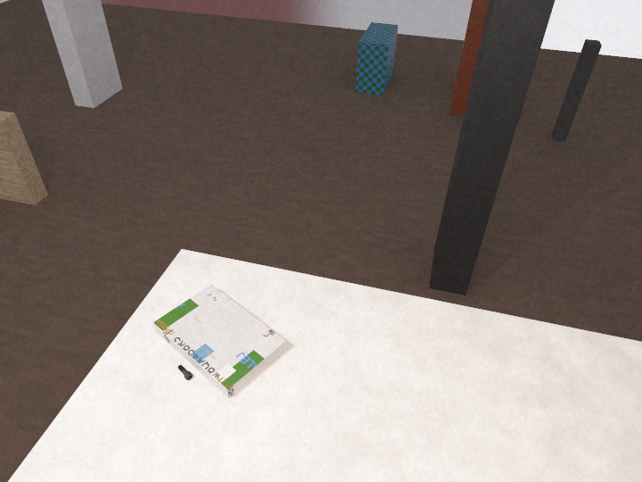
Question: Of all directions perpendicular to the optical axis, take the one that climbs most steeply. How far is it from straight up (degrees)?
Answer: 40°

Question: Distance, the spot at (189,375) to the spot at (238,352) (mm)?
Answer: 84 mm

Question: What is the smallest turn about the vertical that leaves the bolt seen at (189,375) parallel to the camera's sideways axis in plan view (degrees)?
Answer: 44°

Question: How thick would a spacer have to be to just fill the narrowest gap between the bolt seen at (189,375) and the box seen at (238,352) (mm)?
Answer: 12 mm

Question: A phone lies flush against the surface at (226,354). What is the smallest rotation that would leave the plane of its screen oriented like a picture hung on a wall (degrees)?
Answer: 90°

